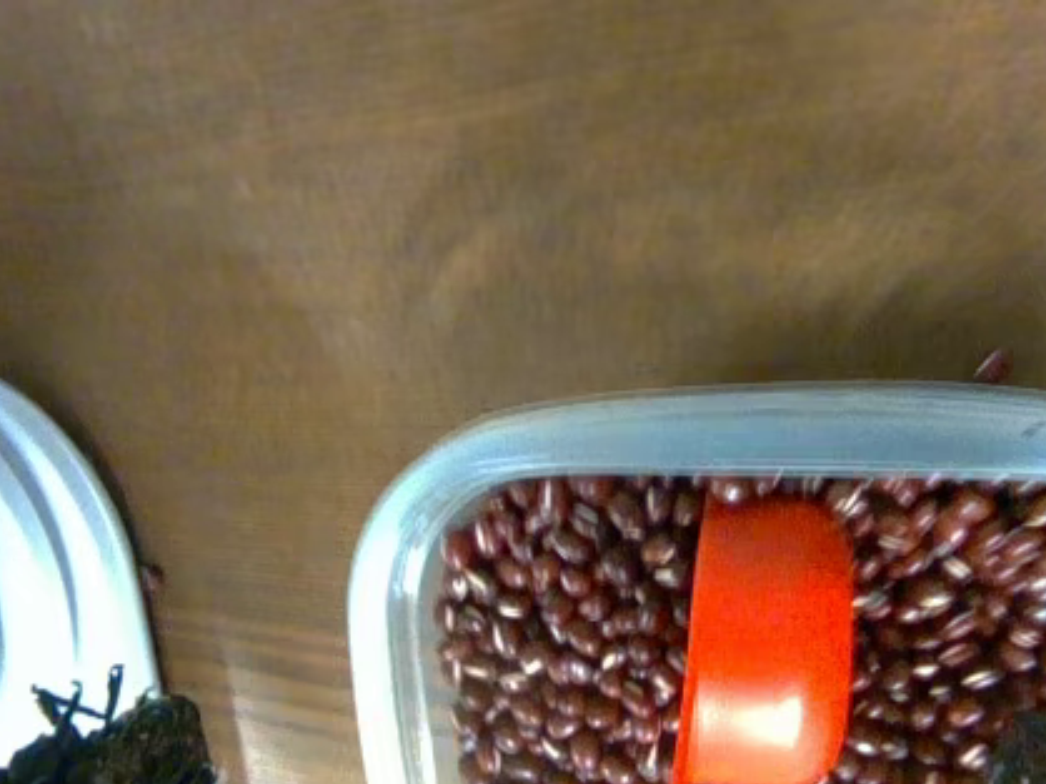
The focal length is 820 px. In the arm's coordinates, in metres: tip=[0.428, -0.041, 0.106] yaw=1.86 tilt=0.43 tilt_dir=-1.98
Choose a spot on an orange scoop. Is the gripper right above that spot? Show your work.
Orange scoop: pixel (766, 700)
Spot straight below the gripper: (688, 626)
Offset right in the image ≈ 0.014 m
Offset up in the image ≈ -0.010 m
Image right, in the arm's axes = (cos(yaw), sin(yaw)) = (cos(1.86), sin(1.86)) = (-0.285, 0.958)
Image up, in the arm's axes = (-sin(yaw), cos(yaw)) = (-0.958, -0.285)
Move = offset right × image right + offset up × image up = 0.014 × (-0.285, 0.958) + (-0.010) × (-0.958, -0.285) = (0.006, 0.016) m
Goal = tip + move = (0.428, -0.041) + (0.006, 0.016) = (0.434, -0.025) m
Distance to move = √(0.006² + 0.016²) = 0.017 m
Lined up (within 0.02 m)? 0.017 < 0.02, so yes
